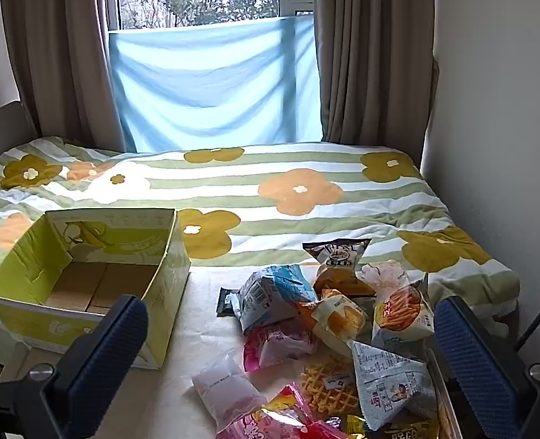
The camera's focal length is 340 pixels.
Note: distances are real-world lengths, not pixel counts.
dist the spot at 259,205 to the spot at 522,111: 2.9 feet
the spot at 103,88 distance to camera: 4.8 feet
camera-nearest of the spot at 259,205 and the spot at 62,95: the spot at 259,205
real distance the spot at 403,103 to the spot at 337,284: 4.0 feet
